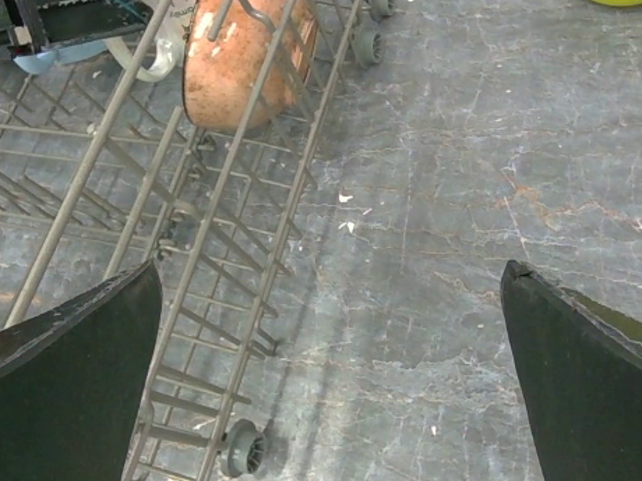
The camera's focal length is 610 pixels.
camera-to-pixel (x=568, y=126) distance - 44.2cm
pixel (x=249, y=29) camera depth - 36.9cm
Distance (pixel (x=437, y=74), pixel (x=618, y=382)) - 43.9cm
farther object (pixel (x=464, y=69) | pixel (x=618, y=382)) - pixel (x=464, y=69)
